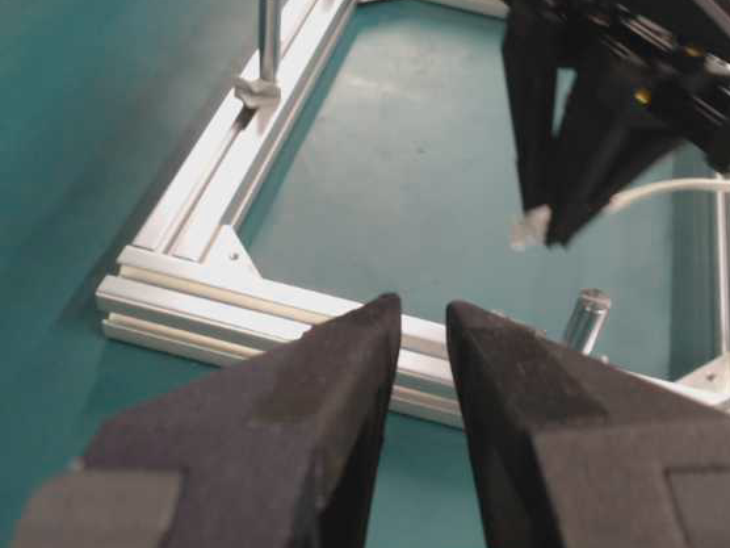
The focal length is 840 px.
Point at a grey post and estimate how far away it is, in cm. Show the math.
Position in the image: (584, 319)
Endpoints: (572, 314), (602, 326)
Size in pixels = √((602 − 572)² + (326 − 314)²) = 32 px
True size ≈ 1.2 cm
Depth = focal length × true size / size in pixels = 840 × 1.2 / 32 = 31.5 cm
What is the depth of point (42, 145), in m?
0.444
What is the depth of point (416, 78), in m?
0.526
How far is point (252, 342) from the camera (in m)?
0.354
